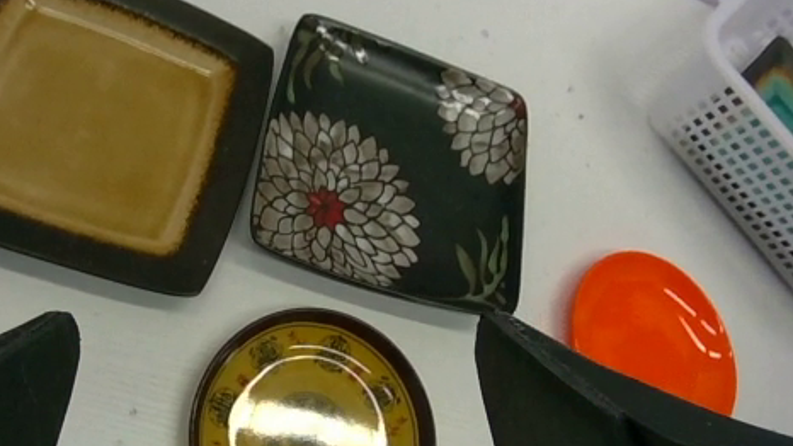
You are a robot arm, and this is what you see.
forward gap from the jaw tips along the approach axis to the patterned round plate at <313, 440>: 7.8 centimeters
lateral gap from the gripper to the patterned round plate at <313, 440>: 1.4 centimeters to the right
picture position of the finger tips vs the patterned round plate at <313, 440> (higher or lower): higher
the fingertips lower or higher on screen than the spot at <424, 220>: lower
